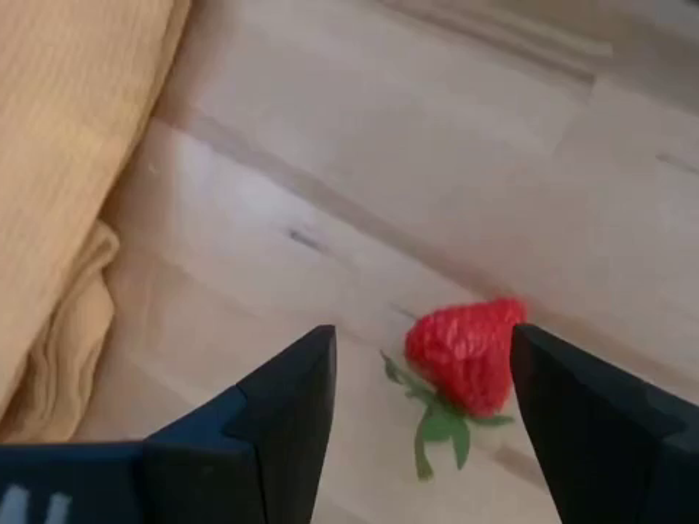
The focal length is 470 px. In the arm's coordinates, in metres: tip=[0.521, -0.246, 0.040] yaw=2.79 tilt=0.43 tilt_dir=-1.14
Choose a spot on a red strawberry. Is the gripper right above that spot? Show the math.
Red strawberry: pixel (463, 354)
Going straight down, the gripper lands at: (446, 327)
Error right in the image ≈ 0.005 m
Error up in the image ≈ -0.007 m
Image right, in the arm's axes = (cos(yaw), sin(yaw)) = (cos(2.79), sin(2.79)) = (-0.939, 0.344)
Image up, in the arm's axes = (-sin(yaw), cos(yaw)) = (-0.344, -0.939)
Move = error right × image right + error up × image up = 0.005 × (-0.939, 0.344) + (-0.007) × (-0.344, -0.939) = (-0.002, 0.008) m
Target = tip + move = (0.521, -0.246) + (-0.002, 0.008) = (0.519, -0.238) m
Length of the move = √((-0.002)² + 0.008²) = 0.008 m
Lined up (within 0.02 m)? 0.008 < 0.02, so yes
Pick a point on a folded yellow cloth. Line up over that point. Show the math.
Folded yellow cloth: pixel (10, 189)
Going straight down, the gripper lands at: (446, 327)
Error right in the image ≈ -0.135 m
Error up in the image ≈ 0.039 m
Image right, in the arm's axes = (cos(yaw), sin(yaw)) = (cos(2.79), sin(2.79)) = (-0.939, 0.344)
Image up, in the arm's axes = (-sin(yaw), cos(yaw)) = (-0.344, -0.939)
Move = error right × image right + error up × image up = -0.135 × (-0.939, 0.344) + 0.039 × (-0.344, -0.939) = (0.113, -0.083) m
Target = tip + move = (0.521, -0.246) + (0.113, -0.083) = (0.634, -0.329) m
Length of the move = √(0.113² + (-0.083)²) = 0.140 m
Lined up to begin with (within 0.02 m)? 0.140 ≥ 0.02, so no
